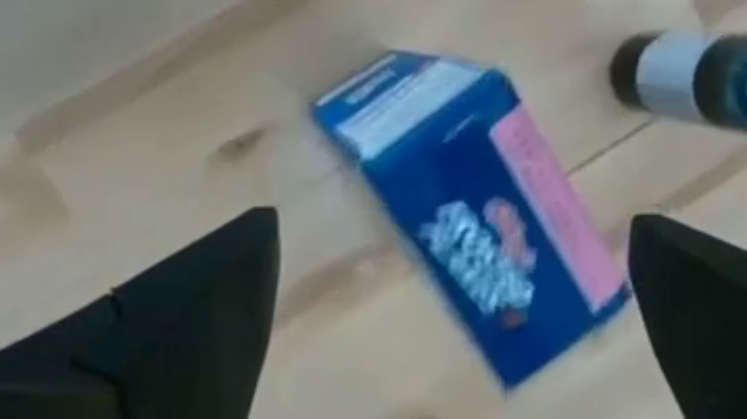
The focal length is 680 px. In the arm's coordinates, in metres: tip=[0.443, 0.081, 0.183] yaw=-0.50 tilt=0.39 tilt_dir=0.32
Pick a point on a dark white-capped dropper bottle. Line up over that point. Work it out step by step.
Dark white-capped dropper bottle: pixel (733, 82)
Spot straight below the gripper: (392, 195)
Offset right in the image: about 0.125 m
Offset up in the image: about 0.024 m
Image right, in the arm's axes = (cos(yaw), sin(yaw)) = (cos(-0.50), sin(-0.50)) = (0.878, -0.479)
Image up, in the arm's axes = (-sin(yaw), cos(yaw)) = (0.479, 0.878)
Move = offset right * image right + offset up * image up = 0.125 * (0.878, -0.479) + 0.024 * (0.479, 0.878) = (0.121, -0.039) m
New position = tip + move = (0.443, 0.081) + (0.121, -0.039) = (0.564, 0.042) m
Distance to move = sqrt(0.121^2 + (-0.039)^2) = 0.127 m
Lined up before the move (within 0.02 m)? 0.127 >= 0.02, so no
